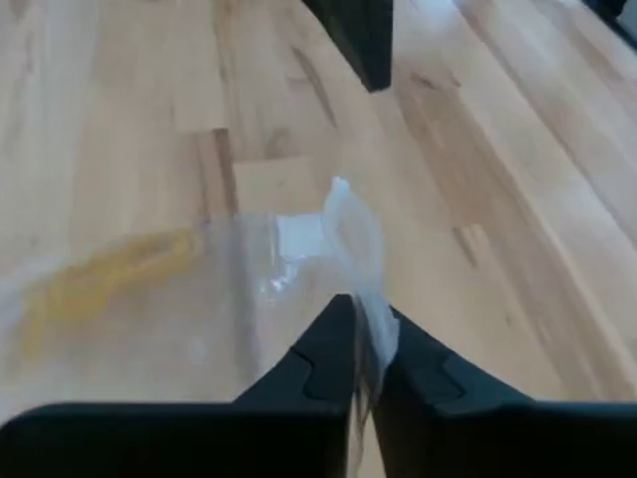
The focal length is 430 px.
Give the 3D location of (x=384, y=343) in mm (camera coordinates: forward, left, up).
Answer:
(80, -12, -19)

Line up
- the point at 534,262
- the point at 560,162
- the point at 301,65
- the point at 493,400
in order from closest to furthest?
1. the point at 493,400
2. the point at 534,262
3. the point at 560,162
4. the point at 301,65

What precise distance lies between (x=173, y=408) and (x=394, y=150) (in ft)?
0.86

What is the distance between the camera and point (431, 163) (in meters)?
0.28

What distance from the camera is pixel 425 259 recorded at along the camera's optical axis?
0.23 metres

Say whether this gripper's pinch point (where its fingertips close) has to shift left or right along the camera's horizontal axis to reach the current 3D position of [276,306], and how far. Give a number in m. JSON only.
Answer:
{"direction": "left", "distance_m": 0.031}

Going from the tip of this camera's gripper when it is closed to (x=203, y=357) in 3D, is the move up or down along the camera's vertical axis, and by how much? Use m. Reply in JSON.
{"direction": "down", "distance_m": 0.032}

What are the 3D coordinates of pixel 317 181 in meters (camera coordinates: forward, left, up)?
(0.257, 0.000, 0.034)

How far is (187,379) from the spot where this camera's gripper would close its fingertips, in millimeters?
105

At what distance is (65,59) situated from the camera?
305 mm

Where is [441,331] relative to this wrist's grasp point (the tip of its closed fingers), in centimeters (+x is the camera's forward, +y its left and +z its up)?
(9.6, -4.8, -2.4)

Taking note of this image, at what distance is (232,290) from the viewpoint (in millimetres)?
208

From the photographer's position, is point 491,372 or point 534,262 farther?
point 534,262

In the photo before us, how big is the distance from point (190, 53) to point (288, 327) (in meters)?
0.23

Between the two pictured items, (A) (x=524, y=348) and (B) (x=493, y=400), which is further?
(A) (x=524, y=348)

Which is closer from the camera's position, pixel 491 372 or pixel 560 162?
pixel 491 372

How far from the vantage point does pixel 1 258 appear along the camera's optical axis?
208 millimetres

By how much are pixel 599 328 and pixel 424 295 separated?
0.09m

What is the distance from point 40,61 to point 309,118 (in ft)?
0.64

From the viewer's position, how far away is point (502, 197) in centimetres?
26.3

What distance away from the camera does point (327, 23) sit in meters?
0.19

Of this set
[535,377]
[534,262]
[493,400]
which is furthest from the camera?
[534,262]

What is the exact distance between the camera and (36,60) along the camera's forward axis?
0.989 ft

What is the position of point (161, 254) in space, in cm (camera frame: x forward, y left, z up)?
(21.7, 7.9, -0.8)

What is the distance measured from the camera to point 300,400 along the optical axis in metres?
0.06

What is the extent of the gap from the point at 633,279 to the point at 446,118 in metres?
0.15

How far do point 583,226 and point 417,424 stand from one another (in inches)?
9.49
